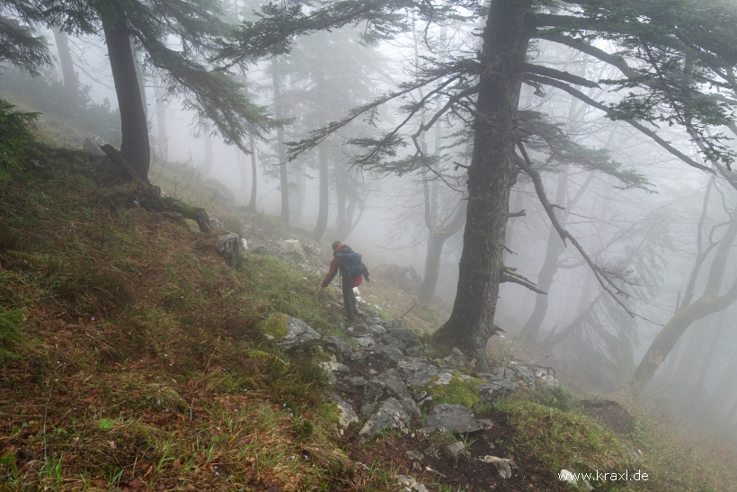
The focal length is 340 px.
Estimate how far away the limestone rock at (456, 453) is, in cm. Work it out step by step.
Edge pixels: (448, 458), (464, 443)
Physical size: about 24.0 cm
Size in pixels = sqrt((464 - 448)^2 + (458 - 443)^2) = 22 px
Depth = focal length * physical size / size in pixels = 340 * 24.0 / 22 = 370.9 cm
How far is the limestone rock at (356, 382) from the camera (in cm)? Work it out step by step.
Edge pixels: (344, 381), (367, 381)
Physical size: about 33.6 cm
Size in pixels = 367 - 344 = 23 px
Depth = focal length * physical size / size in pixels = 340 * 33.6 / 23 = 496.7 cm
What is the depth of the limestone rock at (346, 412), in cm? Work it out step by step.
Edge pixels: (343, 400), (343, 429)
Physical size: about 34.9 cm
Size in pixels = 429 - 400 = 29 px
Depth = focal length * physical size / size in pixels = 340 * 34.9 / 29 = 409.2 cm
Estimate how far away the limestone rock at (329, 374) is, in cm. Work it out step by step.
Edge pixels: (325, 361), (333, 385)
Physical size: about 35.6 cm
Size in pixels = sqrt((333 - 325)^2 + (385 - 361)^2) = 25 px
Depth = focal length * physical size / size in pixels = 340 * 35.6 / 25 = 484.2 cm
